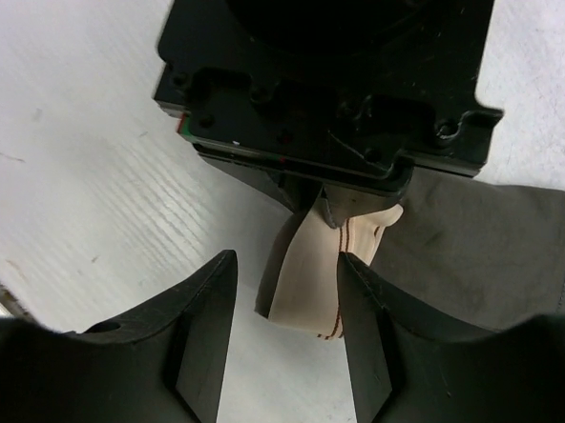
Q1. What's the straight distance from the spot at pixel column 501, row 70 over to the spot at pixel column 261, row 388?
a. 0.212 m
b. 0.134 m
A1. a.

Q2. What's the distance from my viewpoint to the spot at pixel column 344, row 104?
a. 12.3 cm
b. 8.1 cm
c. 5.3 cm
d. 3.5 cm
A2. b.

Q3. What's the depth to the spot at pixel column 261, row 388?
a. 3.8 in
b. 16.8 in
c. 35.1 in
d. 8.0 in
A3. d.

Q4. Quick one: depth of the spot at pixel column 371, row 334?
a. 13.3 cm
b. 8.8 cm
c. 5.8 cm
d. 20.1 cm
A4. b.

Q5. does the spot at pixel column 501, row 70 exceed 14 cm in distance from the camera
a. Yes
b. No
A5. a.

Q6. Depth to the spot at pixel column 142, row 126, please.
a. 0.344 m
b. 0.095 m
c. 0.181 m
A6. c.

